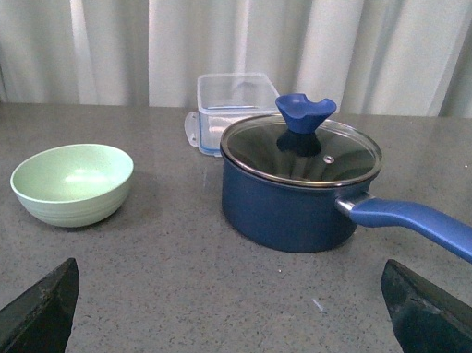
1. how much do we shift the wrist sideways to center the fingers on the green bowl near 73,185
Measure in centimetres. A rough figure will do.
left by 16
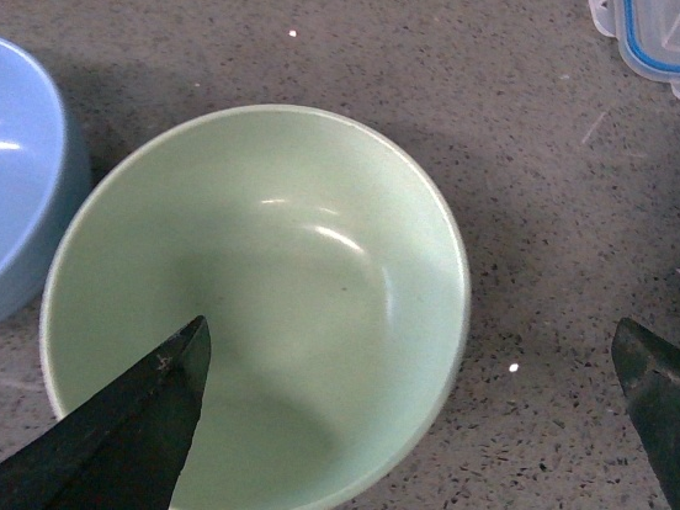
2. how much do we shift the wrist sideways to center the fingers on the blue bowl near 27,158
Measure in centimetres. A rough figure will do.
left by 17
